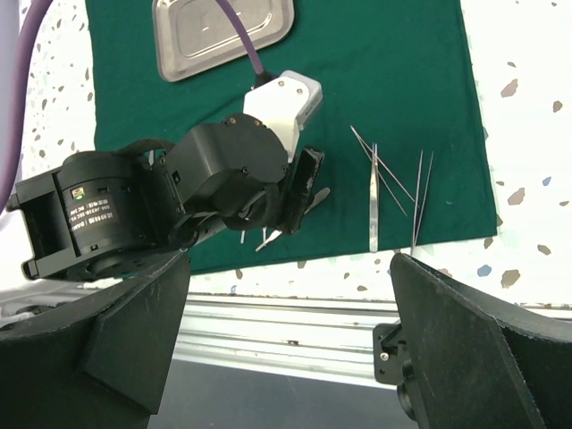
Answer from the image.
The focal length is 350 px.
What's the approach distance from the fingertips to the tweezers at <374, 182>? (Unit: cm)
About 22.7cm
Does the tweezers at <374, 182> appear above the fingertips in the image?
Yes
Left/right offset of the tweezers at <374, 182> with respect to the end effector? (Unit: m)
Right 0.099m
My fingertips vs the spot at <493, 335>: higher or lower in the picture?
Higher
